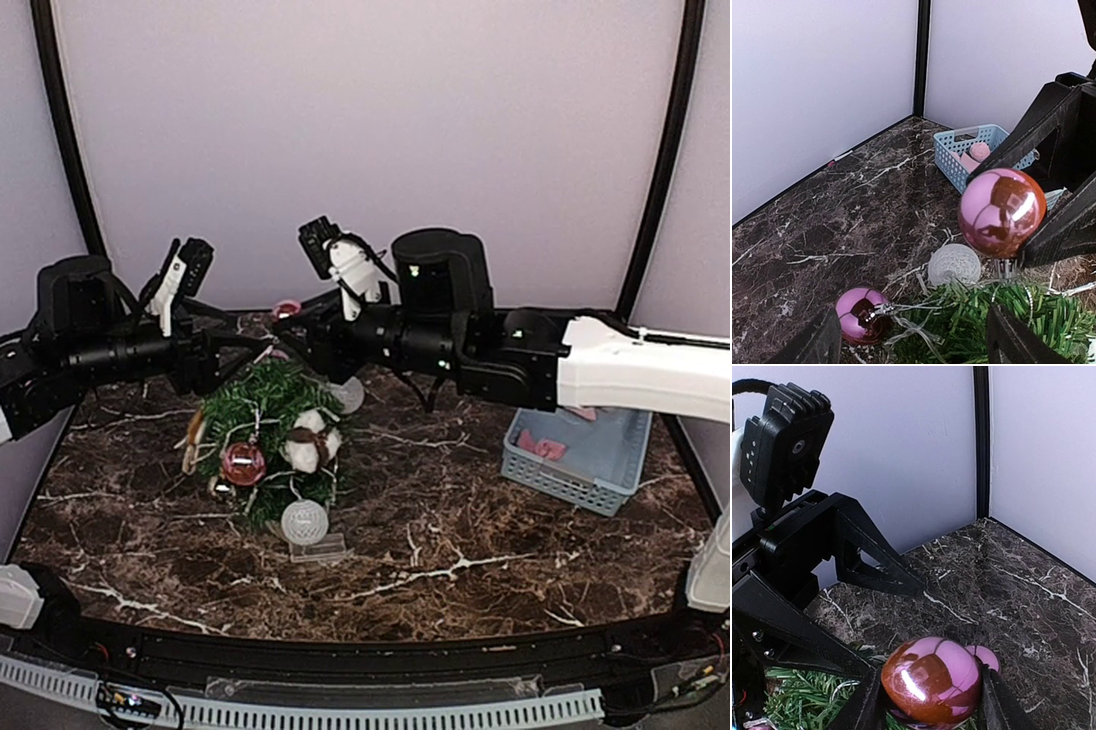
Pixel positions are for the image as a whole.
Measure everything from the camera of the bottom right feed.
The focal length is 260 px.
### How far does the shiny pink ball at (931, 677) sit from the point at (857, 538)?
Options: 2.1 inches | 4.3 inches
4.3 inches

### Roughly how far is the point at (741, 626) from the point at (899, 490) in the actual scene?
Options: 13.8 inches | 22.8 inches | 37.7 inches
22.8 inches

### Pick the nearer of the point at (1036, 663) and the shiny pink ball at (931, 677).
Options: the shiny pink ball at (931, 677) | the point at (1036, 663)
the shiny pink ball at (931, 677)

### What depth does the camera see the point at (950, 676) at?
Options: 1.5 inches | 0.8 inches | 2.9 inches
2.9 inches

### What's the depth to the point at (741, 626)?
Options: 6.6 inches | 4.2 inches | 1.8 inches | 2.7 inches
4.2 inches

### Say the depth of the point at (1020, 601).
Options: 36.9 inches | 20.1 inches
20.1 inches

